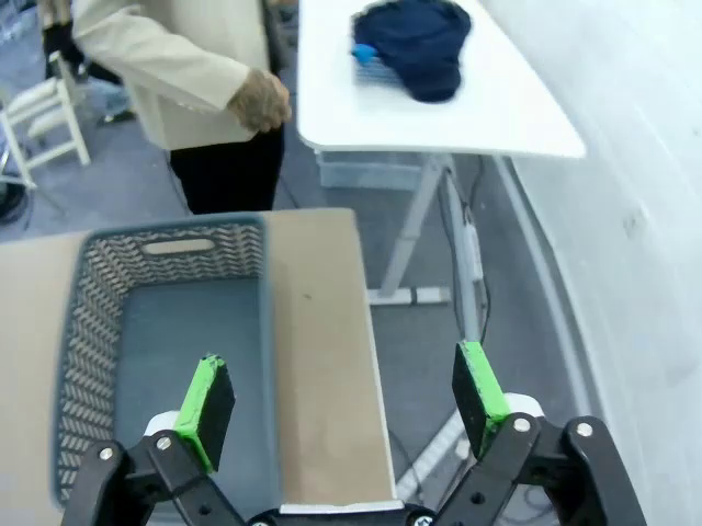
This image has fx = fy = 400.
Estimate the camera's range to the spot at pixel (x=53, y=167).
[A] 15 ft
[B] 25 ft
[C] 6 ft
[D] 9 ft
C
Say the depth of the spot at pixel (x=408, y=55).
[A] 3 ft
[B] 2 ft
B
Estimate the distance from the camera to the spot at pixel (x=548, y=232).
[A] 3 ft
[B] 5 ft
[C] 4 ft
B
Looking at this photo, would you say the spot at pixel (x=53, y=487) is nearer to the camera than the spot at pixel (x=292, y=24)?
[A] No
[B] Yes
B
